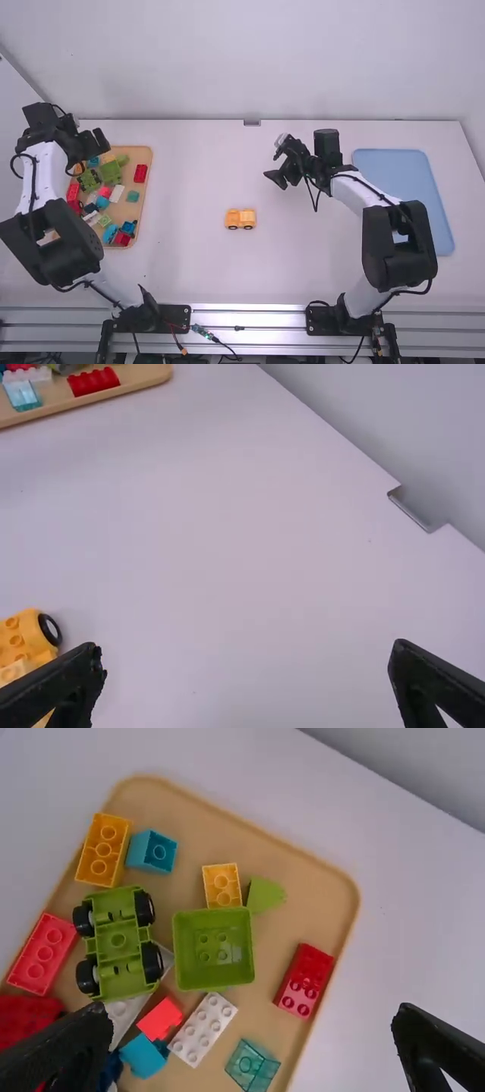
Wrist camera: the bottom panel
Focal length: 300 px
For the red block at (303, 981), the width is 4 cm.
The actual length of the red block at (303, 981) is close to 6 cm.
